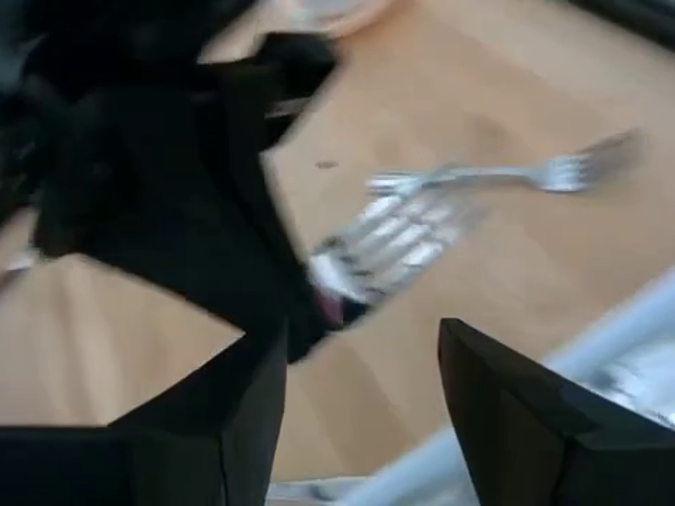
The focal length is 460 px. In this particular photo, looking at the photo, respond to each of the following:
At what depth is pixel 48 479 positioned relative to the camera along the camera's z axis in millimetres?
35

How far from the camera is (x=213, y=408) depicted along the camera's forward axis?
62 mm

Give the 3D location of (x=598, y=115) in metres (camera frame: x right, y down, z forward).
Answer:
(0.182, -0.096, 0.324)

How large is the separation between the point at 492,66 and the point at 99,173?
0.358 meters

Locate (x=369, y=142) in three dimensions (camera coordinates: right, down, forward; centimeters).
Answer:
(2.7, -9.7, 40.2)

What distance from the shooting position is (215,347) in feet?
1.244

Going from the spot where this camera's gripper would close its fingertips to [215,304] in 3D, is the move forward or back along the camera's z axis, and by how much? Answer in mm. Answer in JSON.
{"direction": "forward", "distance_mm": 21}

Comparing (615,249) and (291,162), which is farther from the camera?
(291,162)

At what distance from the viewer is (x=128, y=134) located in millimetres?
104

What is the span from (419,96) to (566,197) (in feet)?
0.515

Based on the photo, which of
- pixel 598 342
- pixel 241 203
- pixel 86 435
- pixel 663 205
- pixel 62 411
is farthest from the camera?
pixel 62 411

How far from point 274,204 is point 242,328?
0.038m

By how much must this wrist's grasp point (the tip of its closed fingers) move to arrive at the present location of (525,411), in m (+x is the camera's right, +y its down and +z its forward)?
(0.022, 0.005, -0.039)

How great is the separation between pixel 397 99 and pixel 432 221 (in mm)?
133

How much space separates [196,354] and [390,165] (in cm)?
23.0

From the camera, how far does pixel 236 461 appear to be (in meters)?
0.062

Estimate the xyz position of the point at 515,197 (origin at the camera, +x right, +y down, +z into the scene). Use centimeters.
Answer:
(12.5, -3.9, 32.6)

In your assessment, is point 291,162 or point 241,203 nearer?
point 241,203

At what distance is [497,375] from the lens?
3.10 inches

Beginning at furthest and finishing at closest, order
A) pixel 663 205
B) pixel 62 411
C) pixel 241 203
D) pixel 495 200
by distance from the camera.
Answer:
1. pixel 62 411
2. pixel 495 200
3. pixel 663 205
4. pixel 241 203

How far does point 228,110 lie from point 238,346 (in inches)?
3.00

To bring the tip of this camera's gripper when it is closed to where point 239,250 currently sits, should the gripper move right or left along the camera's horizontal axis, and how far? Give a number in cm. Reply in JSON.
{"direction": "left", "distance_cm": 3.2}

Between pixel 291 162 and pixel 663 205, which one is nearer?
pixel 663 205

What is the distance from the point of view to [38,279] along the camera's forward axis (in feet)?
1.730

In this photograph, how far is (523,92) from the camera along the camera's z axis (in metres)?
0.358

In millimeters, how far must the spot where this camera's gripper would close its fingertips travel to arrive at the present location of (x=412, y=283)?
227

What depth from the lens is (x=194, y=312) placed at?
0.405 metres
